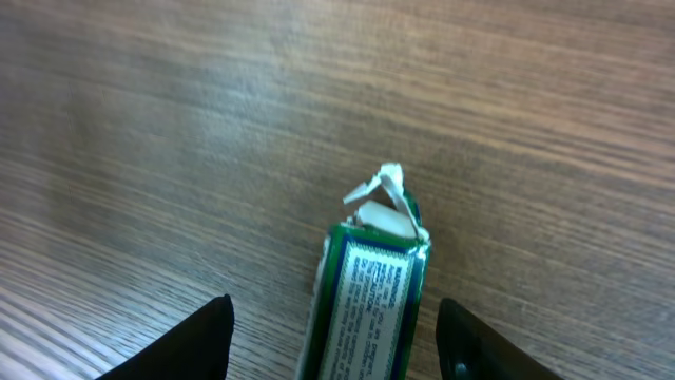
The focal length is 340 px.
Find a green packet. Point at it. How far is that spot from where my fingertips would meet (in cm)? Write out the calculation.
Where the fingertips would meet: pixel (333, 314), depth ≈ 9.5 cm
Green packet: pixel (371, 272), depth ≈ 8.8 cm
Ahead = object depth − fingertip depth = 8.8 − 9.5 = -0.7 cm
Right of the fingertips ≈ 1.0 cm
Down from the fingertips ≈ -1.3 cm
Total distance = √(ahead² + right² + down²) = √((-0.7)² + 1.0² + (-1.3)²) = 1.8 cm
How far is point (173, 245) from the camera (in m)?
0.135
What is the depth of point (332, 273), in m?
0.091
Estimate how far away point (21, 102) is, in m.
0.163
